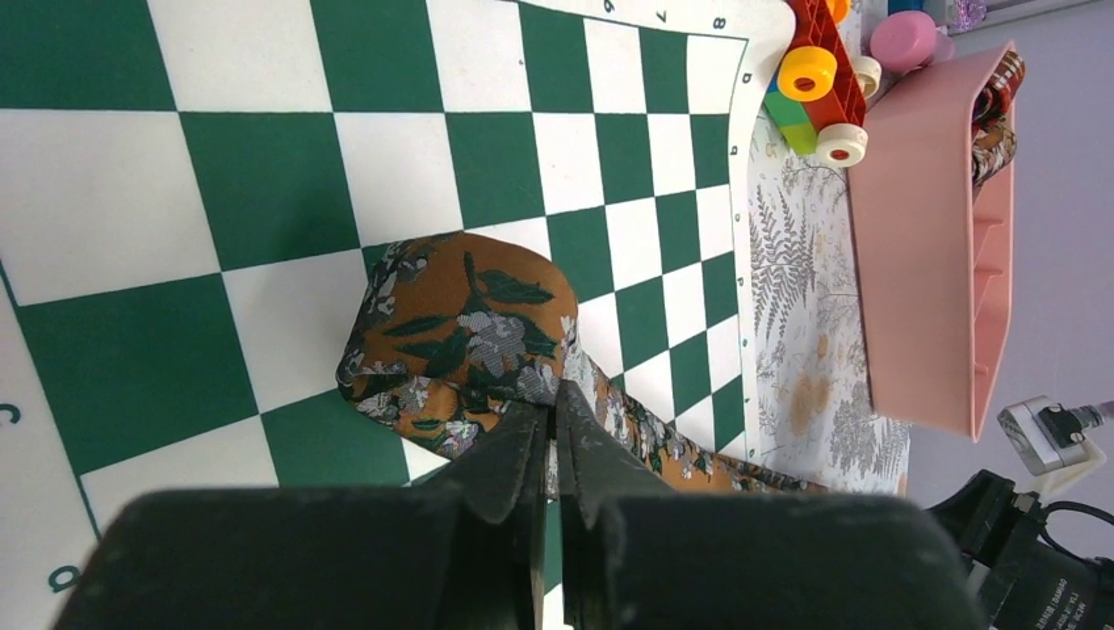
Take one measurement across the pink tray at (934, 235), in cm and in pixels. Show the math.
Physical size ≈ 31.8 cm
Edge pixels: (931, 67), (931, 425)
Size in the image = 425 - 67 = 358 px
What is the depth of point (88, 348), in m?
0.118
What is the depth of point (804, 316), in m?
0.409
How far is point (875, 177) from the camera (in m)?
0.438
